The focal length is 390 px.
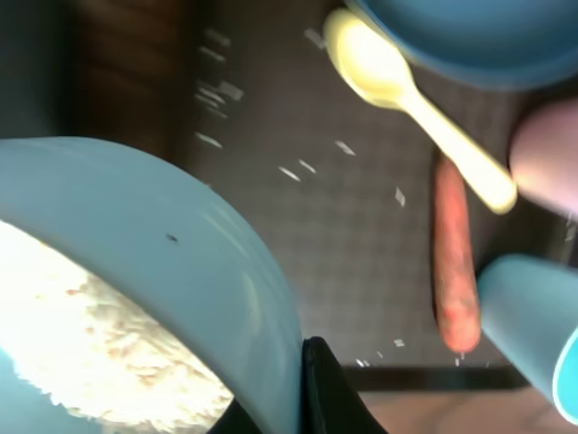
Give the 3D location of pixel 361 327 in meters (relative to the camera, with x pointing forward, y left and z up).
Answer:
(0.260, -0.049, -0.073)

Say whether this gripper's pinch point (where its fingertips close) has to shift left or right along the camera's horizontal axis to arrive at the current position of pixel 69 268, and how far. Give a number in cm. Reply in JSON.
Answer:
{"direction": "left", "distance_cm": 5.3}

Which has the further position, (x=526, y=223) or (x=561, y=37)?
(x=526, y=223)

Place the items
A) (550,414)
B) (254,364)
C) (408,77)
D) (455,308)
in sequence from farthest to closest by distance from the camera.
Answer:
(550,414), (455,308), (408,77), (254,364)

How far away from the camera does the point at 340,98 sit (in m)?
0.219

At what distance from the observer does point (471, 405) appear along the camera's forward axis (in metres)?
0.304

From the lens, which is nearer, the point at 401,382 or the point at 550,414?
the point at 401,382

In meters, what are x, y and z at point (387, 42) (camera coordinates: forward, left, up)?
(0.206, -0.052, 0.092)

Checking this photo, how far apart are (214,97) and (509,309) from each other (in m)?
0.209

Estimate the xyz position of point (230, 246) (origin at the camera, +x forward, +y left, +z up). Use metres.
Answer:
(0.087, 0.013, -0.007)

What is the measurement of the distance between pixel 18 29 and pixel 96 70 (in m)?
0.036

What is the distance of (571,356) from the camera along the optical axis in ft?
0.785

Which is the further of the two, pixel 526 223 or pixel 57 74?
pixel 526 223

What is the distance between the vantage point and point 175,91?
201 millimetres

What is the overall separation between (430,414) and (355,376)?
81 mm

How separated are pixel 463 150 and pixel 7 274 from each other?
0.745ft

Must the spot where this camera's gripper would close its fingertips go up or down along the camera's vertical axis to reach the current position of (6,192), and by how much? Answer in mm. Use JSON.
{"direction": "up", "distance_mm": 38}

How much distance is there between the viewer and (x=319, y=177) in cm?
22.8

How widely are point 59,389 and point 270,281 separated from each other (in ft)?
0.244

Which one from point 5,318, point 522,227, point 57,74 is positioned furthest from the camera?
point 522,227

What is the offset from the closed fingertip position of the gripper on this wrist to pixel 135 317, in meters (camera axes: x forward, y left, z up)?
(0.007, 0.040, 0.008)

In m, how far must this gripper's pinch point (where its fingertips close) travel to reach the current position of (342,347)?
0.178

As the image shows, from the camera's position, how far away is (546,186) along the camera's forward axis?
224 millimetres

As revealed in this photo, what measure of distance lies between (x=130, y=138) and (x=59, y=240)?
160mm

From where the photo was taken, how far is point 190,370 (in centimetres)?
10.7

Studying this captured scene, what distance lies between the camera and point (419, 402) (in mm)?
292

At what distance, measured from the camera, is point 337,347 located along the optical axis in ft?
0.855
